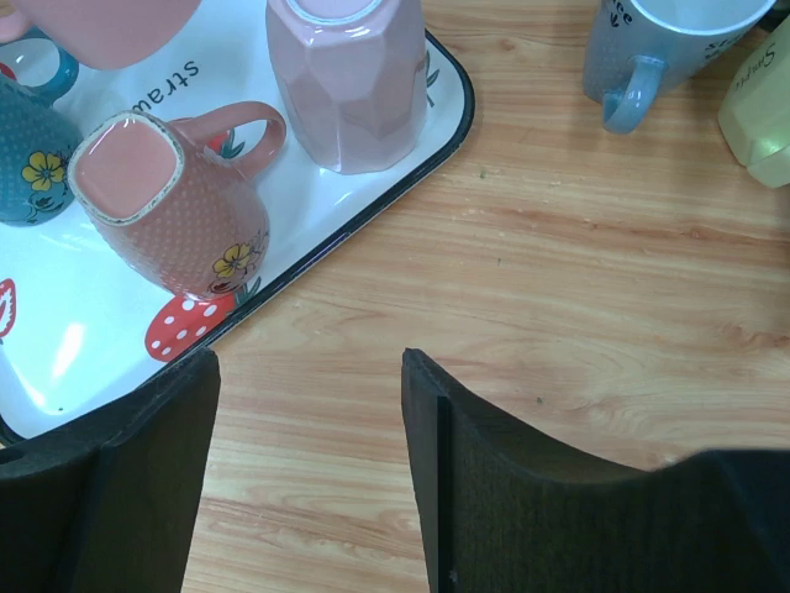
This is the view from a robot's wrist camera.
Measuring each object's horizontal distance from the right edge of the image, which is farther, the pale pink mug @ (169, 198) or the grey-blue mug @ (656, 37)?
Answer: the pale pink mug
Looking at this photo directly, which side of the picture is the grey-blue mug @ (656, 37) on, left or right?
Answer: right
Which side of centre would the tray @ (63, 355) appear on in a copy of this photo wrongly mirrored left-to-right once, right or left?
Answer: right
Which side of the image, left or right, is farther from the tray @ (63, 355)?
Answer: right
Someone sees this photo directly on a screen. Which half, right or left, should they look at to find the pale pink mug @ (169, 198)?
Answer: left
